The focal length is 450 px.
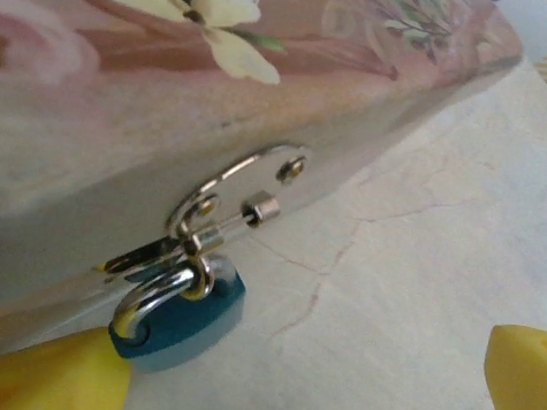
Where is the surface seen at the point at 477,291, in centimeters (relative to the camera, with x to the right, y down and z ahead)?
(9.6, 4.1, 20.8)

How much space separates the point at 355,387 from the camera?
0.477 ft

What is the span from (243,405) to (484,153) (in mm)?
233

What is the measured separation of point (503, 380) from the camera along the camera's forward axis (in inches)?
3.37

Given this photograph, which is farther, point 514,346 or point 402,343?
point 402,343

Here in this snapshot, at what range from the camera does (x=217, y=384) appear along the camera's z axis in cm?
12.2

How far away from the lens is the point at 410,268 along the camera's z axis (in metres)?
0.188

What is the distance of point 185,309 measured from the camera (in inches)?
3.54

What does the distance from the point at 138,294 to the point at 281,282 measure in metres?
0.073

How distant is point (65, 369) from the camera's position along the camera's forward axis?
76mm

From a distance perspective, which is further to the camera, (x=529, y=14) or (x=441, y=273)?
(x=529, y=14)

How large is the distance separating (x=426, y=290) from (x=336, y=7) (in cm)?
14.5

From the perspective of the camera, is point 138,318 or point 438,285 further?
point 438,285

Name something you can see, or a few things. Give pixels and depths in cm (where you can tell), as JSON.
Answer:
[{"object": "hasp", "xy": [229, 207]}, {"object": "small teal-blue padlock", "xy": [177, 316], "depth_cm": 8.9}, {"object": "pink illustrated tin", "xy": [172, 52]}]

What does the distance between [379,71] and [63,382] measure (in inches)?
2.75

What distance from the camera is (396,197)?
206mm

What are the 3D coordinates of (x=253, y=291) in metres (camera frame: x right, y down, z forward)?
(-0.006, 0.026, 0.141)

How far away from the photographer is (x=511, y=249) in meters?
0.246
